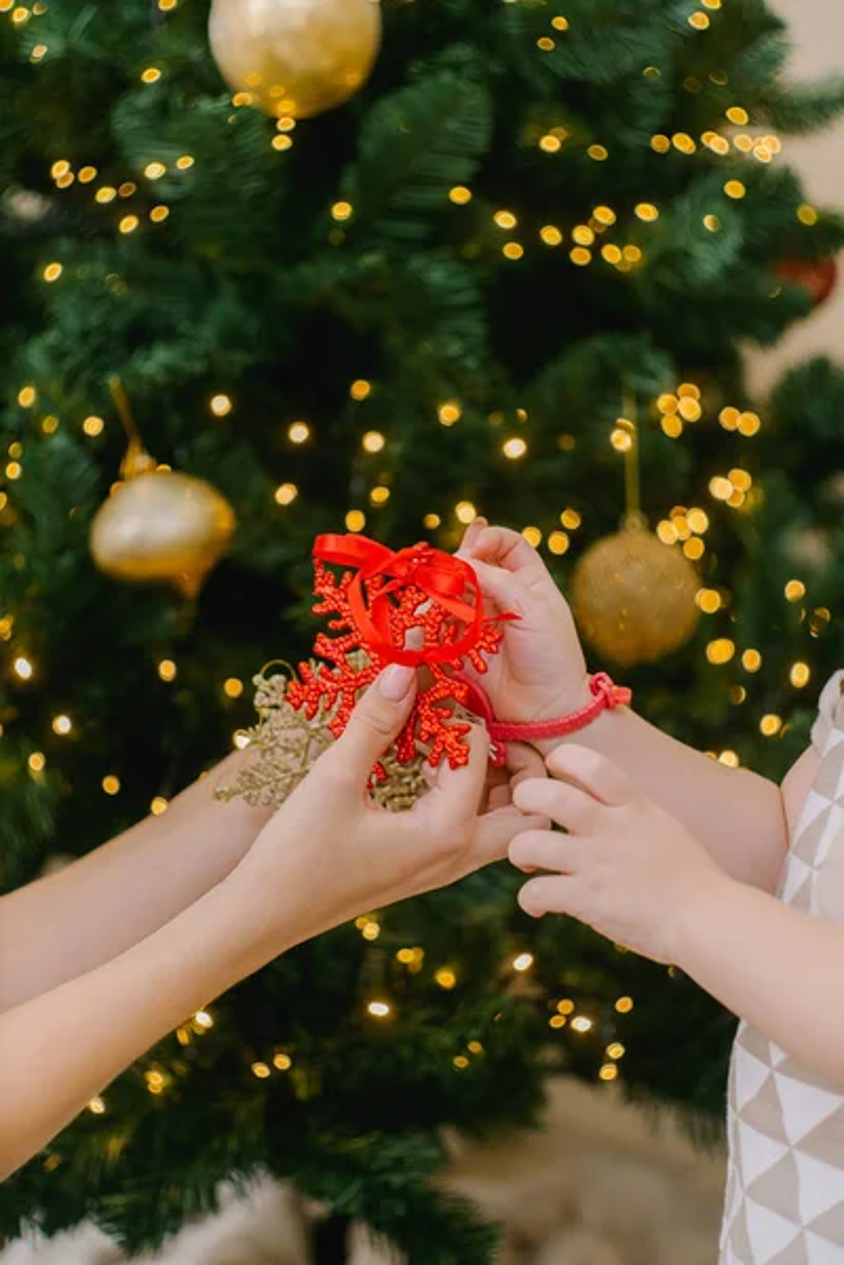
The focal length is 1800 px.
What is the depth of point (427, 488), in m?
1.071
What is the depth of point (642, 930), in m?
0.771
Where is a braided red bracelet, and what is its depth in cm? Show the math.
Position in the image: (547, 728)
Edge pixels: (488, 730), (631, 696)
Size in the image = sqrt((631 - 488)^2 + (730 - 696)^2) = 147 px
Physical size ≈ 7.3 cm
Depth = focal length * physical size / size in the image = 1800 * 7.3 / 147 = 89.4 cm
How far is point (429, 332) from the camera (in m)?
1.006
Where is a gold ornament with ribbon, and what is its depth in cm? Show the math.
Position in the image: (634, 582)
Edge pixels: (627, 410), (638, 663)
Size in the image = sqrt((638 - 627)^2 + (663 - 410)^2) = 253 px
Physical size ≈ 14.4 cm
Depth = focal length * physical size / size in the image = 1800 * 14.4 / 253 = 102.5 cm
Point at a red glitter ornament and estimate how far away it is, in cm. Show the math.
Position in the image: (397, 633)
Edge pixels: (359, 536), (452, 766)
Size in the image = sqrt((452 - 359)^2 + (766 - 536)^2) = 248 px
Physical size ≈ 11.3 cm
Depth = focal length * physical size / size in the image = 1800 * 11.3 / 248 = 82.0 cm
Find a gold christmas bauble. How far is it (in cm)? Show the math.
Position in the image: (163, 530)
Edge pixels: (91, 540), (235, 521)
Size in the image = sqrt((235 - 91)^2 + (540 - 521)^2) = 145 px
Physical size ≈ 7.9 cm
Depth = focal length * physical size / size in the image = 1800 * 7.9 / 145 = 98.1 cm
